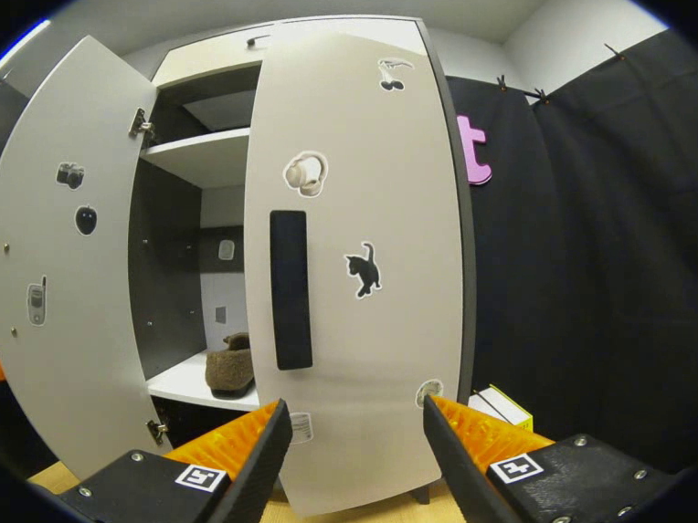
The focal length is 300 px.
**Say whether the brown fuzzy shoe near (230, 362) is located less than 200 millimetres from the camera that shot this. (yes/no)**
No

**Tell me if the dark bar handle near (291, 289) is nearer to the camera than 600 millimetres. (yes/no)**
Yes

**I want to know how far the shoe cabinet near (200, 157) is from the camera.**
432 millimetres

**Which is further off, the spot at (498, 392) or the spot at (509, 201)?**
The spot at (509, 201)

